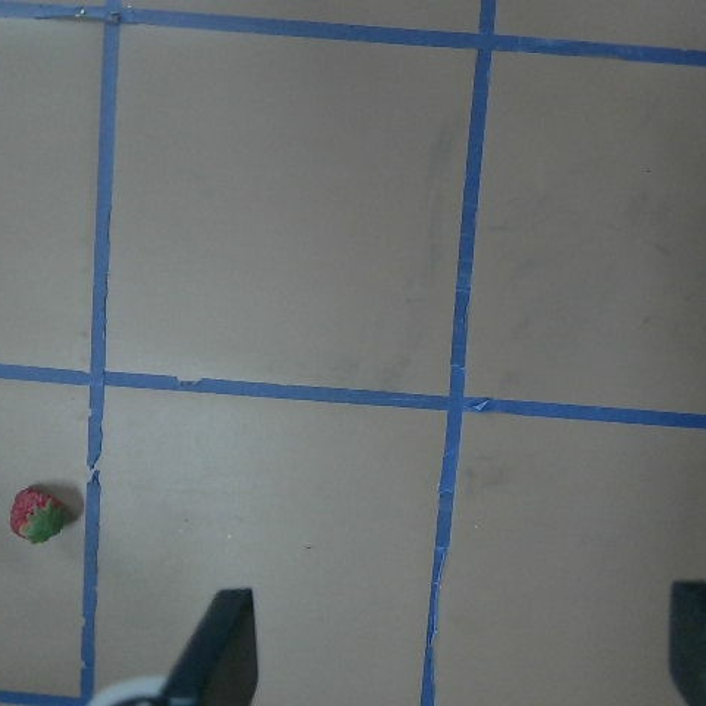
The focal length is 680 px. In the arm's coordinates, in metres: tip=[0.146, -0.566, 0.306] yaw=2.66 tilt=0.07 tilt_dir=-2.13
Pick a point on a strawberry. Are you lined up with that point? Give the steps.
Strawberry: pixel (37, 518)
Going straight down, the gripper lands at: (427, 423)
Offset right in the image: about -0.257 m
Offset up in the image: about -0.054 m
Image right, in the arm's axes = (cos(yaw), sin(yaw)) = (cos(2.66), sin(2.66)) = (-0.886, 0.463)
Image up, in the arm's axes = (-sin(yaw), cos(yaw)) = (-0.463, -0.886)
Move = offset right * image right + offset up * image up = -0.257 * (-0.886, 0.463) + (-0.054) * (-0.463, -0.886) = (0.253, -0.071) m
Target = tip + move = (0.146, -0.566) + (0.253, -0.071) = (0.399, -0.637) m
Length of the move = sqrt(0.253^2 + (-0.071)^2) = 0.263 m
Lined up (within 0.02 m)? 0.263 >= 0.02, so no
